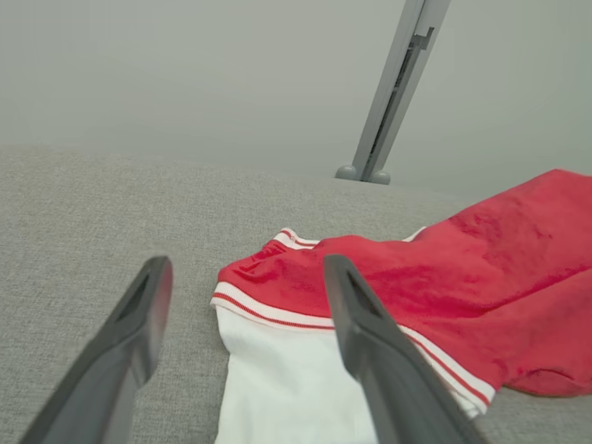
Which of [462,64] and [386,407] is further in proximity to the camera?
[462,64]

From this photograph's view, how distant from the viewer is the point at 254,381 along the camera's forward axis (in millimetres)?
186

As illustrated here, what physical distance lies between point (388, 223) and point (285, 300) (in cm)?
16.5

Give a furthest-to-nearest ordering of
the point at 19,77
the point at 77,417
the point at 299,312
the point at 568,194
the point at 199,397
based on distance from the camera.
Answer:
the point at 19,77 > the point at 568,194 > the point at 299,312 > the point at 199,397 > the point at 77,417

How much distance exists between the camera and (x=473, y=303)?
24.5cm

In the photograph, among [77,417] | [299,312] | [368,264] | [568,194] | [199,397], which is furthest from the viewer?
[568,194]

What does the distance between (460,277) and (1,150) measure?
1.452ft

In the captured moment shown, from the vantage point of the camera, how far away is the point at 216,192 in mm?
355

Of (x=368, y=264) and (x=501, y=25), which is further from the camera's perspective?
(x=501, y=25)

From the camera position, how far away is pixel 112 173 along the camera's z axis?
352 mm

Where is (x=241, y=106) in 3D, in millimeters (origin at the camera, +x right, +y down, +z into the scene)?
(-100, -210, 698)

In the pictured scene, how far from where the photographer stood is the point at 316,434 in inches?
6.50

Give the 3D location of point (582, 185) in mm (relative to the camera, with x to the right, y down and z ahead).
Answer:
(224, -29, 319)

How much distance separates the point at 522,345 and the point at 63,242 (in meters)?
0.298

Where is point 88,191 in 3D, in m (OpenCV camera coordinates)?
(-0.178, -0.026, 0.313)

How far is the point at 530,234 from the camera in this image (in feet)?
0.943

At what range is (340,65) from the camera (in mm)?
679

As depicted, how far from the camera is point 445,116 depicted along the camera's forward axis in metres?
0.748

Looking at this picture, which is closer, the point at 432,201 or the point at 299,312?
the point at 299,312

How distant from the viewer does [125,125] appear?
0.694 meters

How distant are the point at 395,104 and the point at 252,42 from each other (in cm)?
28.4

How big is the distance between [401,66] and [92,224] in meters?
0.606

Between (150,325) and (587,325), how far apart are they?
0.273 m
